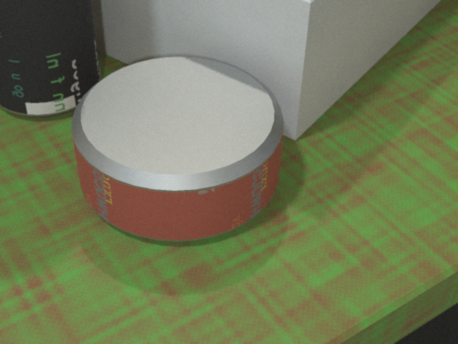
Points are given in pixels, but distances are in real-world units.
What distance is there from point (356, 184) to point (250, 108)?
59 millimetres

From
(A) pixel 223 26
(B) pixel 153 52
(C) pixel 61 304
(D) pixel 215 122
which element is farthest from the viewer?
(B) pixel 153 52

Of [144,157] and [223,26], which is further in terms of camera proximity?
[223,26]

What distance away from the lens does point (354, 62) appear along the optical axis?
35.2 centimetres

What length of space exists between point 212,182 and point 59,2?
0.349 feet

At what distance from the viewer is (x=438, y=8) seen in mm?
425

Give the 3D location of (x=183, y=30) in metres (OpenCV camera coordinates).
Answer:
(-0.021, -0.065, 0.334)

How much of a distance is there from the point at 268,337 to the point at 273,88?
11.8 cm

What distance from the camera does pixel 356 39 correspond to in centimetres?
34.2

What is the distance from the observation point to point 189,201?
26.4cm

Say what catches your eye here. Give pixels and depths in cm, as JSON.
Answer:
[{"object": "can", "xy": [178, 148], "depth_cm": 27.1}]

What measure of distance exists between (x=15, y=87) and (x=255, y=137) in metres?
0.118

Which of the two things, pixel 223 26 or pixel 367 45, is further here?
pixel 367 45

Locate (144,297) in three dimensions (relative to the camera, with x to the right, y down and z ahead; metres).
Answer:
(-0.031, 0.046, 0.262)

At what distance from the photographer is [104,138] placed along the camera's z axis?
274 mm

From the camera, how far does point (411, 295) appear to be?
0.876 ft

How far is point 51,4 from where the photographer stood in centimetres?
30.0

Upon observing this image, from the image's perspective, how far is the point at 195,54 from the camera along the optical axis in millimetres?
338
